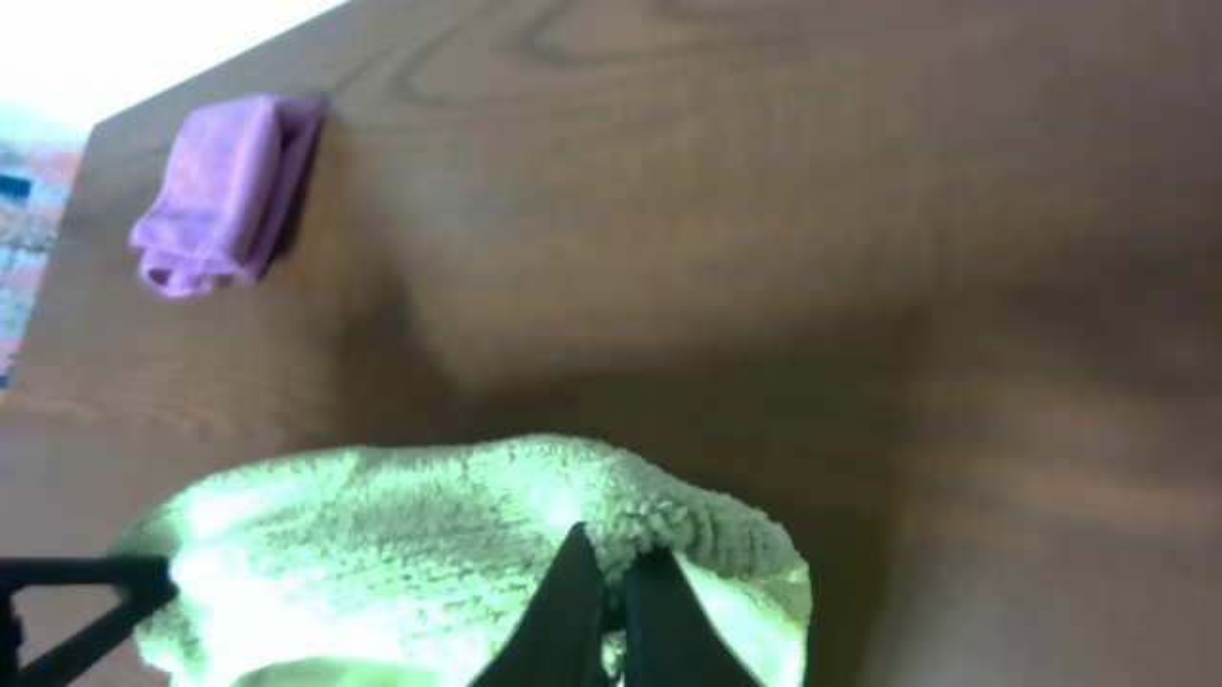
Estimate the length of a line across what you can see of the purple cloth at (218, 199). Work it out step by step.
Physical size ≈ 16.1 cm
Opposite edges: (180, 297), (259, 96)
Size in pixels = sqrt((259 - 180)^2 + (297 - 96)^2) = 216 px
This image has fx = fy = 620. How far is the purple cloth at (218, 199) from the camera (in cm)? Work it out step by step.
Distance = focal length * physical size / size in pixels = 620 * 16.1 / 216 = 46.2 cm
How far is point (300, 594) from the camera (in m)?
0.200
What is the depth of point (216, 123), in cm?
46.5
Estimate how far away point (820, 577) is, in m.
0.211
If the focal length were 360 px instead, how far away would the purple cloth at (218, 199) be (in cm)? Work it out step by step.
Distance = focal length * physical size / size in pixels = 360 * 16.1 / 216 = 26.8 cm
